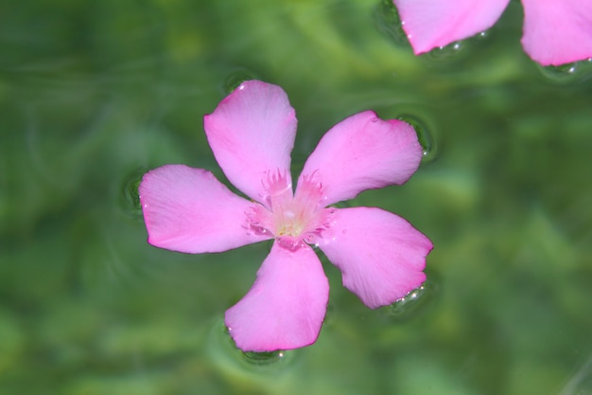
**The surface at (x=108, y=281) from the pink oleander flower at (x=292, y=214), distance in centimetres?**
3

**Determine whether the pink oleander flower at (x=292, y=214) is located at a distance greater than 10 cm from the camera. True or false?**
True

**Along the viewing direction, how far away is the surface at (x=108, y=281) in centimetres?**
21

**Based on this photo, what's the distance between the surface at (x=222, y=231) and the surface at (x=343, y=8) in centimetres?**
5

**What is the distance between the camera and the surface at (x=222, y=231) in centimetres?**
20

